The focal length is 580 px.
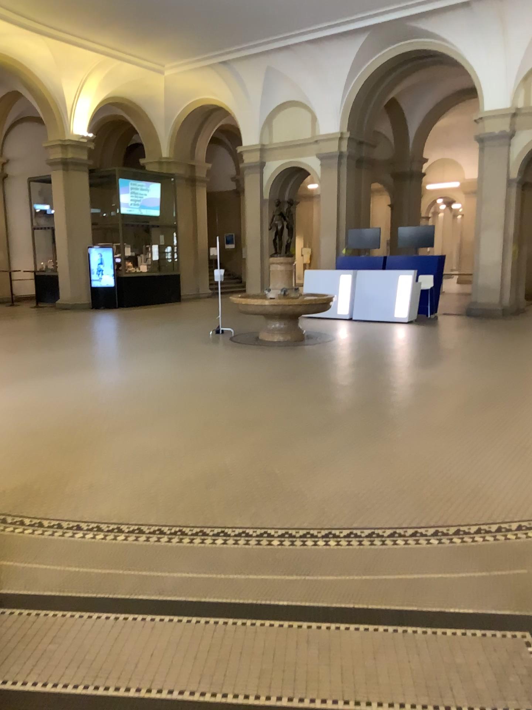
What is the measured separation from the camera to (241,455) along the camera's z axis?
457cm

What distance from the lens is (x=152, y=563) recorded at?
9.86 ft

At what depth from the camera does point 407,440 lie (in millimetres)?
4816

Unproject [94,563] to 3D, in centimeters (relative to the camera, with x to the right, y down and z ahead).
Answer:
(-88, 111, 301)

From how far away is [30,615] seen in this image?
2553mm

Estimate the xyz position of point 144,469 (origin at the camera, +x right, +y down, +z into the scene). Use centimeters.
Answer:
(-89, 90, 430)

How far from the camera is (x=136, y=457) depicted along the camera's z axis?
4527 mm

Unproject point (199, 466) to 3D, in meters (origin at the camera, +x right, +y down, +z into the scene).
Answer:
(-0.49, 0.89, 4.35)

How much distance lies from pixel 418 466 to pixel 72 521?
2416mm

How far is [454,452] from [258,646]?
2678 mm

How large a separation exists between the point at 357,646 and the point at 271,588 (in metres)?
0.55

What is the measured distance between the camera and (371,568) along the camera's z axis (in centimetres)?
294

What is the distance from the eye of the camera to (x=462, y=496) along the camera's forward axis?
374cm

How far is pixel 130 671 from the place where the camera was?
2.22 meters

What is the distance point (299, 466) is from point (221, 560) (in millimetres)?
1402

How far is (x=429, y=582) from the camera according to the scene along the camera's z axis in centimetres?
281

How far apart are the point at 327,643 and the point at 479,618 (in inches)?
27.5
